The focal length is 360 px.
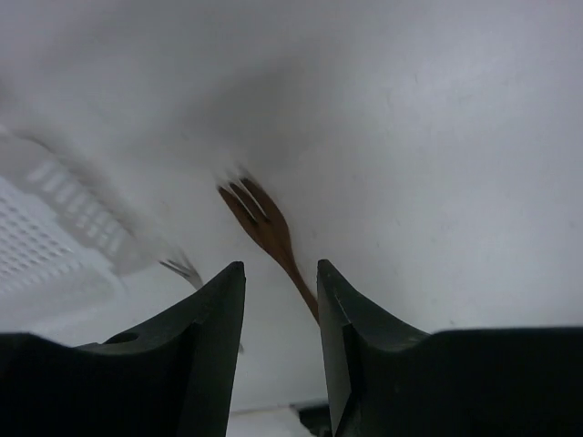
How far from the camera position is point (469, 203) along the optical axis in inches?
7.68

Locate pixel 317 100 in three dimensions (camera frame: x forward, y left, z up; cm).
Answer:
(16.5, -1.1, 5.5)

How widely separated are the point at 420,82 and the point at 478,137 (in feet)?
0.136

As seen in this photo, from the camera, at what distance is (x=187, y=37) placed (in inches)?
5.95

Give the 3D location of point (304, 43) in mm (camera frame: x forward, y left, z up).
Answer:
(150, -5, 74)

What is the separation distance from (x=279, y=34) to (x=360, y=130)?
5.6cm

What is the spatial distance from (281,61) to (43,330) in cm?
30.4

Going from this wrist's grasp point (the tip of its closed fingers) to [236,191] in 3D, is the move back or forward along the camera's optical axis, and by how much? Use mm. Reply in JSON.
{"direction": "forward", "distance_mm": 49}

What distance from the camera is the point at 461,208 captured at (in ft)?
0.648

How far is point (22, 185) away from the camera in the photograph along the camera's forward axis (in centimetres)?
20.2

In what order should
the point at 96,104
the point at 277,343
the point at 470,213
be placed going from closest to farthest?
1. the point at 96,104
2. the point at 470,213
3. the point at 277,343

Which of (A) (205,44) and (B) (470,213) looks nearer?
(A) (205,44)

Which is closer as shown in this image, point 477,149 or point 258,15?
point 258,15

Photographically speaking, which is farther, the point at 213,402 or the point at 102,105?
the point at 102,105

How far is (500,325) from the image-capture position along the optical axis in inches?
10.26

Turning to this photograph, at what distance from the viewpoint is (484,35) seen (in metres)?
0.144

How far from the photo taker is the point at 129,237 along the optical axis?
0.224 m

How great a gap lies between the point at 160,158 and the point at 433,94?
13.8 centimetres

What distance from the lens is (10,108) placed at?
0.175m

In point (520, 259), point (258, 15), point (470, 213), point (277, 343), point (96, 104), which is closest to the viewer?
point (258, 15)

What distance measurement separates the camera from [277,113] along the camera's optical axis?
0.170m

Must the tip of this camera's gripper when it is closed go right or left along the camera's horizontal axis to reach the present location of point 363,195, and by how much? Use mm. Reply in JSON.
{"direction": "right", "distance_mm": 44}

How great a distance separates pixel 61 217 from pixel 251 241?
0.381ft

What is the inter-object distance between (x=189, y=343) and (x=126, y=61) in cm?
14.0

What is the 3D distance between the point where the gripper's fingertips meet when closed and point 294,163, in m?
0.062

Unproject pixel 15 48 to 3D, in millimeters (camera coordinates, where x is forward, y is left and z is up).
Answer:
(158, 123, 76)

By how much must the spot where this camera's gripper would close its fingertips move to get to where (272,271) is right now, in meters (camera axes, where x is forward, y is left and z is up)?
(0.090, 0.008, -0.014)
